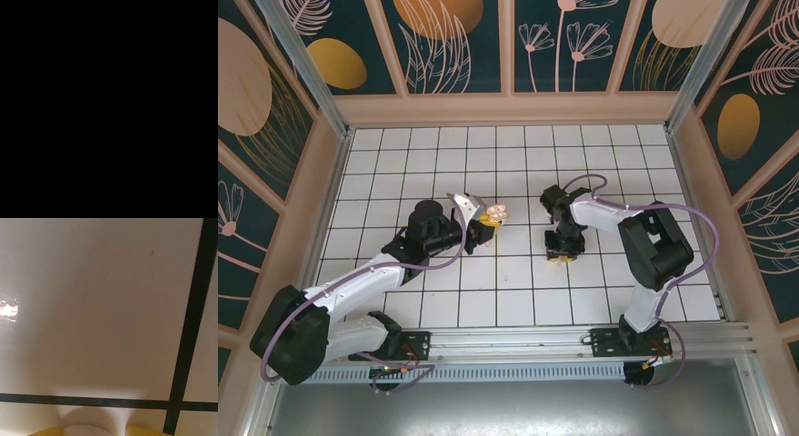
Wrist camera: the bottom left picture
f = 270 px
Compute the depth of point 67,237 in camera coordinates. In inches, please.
2 in
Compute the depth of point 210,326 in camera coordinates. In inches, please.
3 in
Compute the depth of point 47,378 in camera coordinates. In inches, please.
3 in
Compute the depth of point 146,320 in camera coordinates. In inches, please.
3 in
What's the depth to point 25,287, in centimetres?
6 cm
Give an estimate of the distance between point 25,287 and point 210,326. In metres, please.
0.05 m
